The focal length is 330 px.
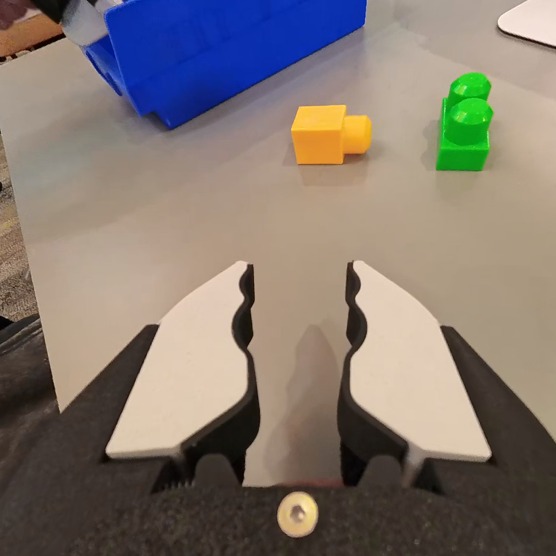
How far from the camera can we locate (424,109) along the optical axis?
0.280 meters

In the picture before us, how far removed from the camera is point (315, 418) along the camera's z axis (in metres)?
0.162

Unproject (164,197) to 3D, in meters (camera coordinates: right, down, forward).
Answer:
(-0.096, -0.069, 0.290)

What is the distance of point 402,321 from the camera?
0.299ft

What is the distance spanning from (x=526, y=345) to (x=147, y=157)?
342mm

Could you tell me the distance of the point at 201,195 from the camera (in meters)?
0.281

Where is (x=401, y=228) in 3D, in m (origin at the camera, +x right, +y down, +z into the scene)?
(0.084, -0.033, 0.216)

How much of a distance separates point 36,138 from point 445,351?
1.580 feet

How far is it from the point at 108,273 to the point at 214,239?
0.082 m

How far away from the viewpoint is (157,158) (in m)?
0.325

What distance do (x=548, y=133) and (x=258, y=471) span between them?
0.304m

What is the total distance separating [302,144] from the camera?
0.258m

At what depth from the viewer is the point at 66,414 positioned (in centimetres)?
7.0

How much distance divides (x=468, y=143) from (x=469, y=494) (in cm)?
23.3

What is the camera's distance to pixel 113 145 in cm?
35.5

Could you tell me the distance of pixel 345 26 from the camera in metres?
0.374

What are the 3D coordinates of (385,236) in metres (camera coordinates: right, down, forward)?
(0.073, -0.028, 0.215)

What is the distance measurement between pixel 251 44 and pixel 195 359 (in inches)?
13.94
